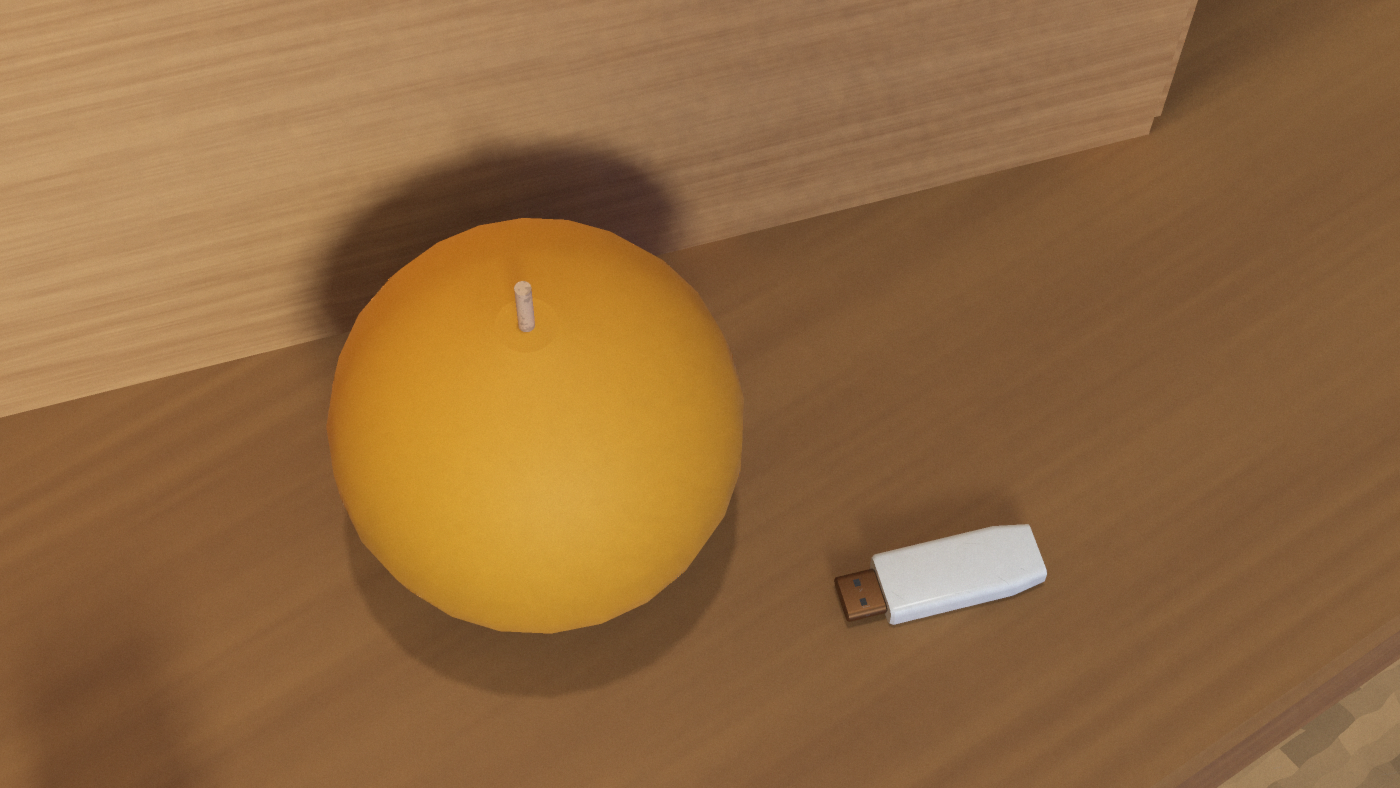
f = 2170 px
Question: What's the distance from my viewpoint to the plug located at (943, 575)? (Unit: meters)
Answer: ~0.366 metres.

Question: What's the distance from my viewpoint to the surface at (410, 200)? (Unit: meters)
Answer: ~0.367 metres.

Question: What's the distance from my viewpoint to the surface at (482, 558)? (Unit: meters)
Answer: ~0.324 metres.

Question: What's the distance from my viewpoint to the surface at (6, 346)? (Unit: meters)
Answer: ~0.368 metres.

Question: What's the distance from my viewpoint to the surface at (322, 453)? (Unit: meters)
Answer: ~0.382 metres.

